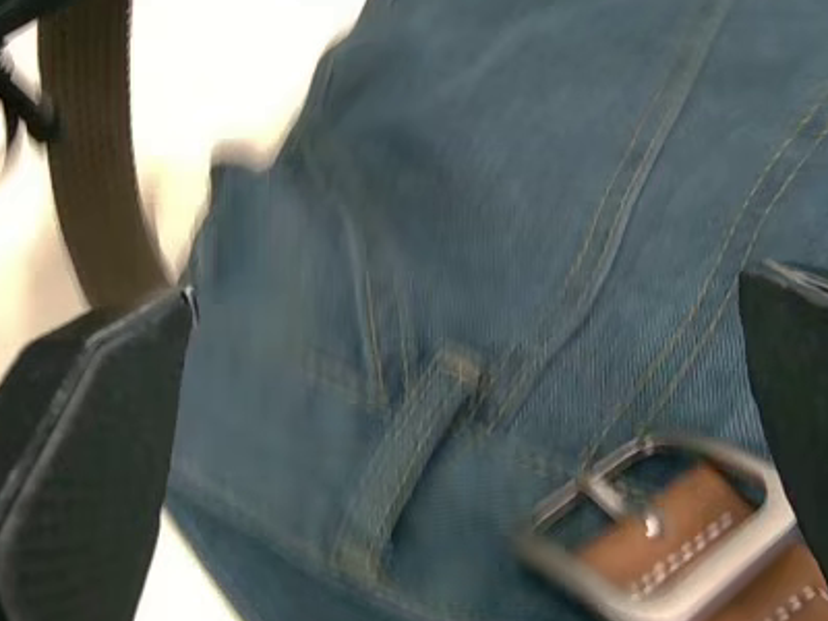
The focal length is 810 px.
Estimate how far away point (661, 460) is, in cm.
16.2
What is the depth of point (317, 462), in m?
0.212
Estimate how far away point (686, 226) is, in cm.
20.5
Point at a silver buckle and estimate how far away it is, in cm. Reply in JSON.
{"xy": [665, 615], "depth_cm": 12.0}
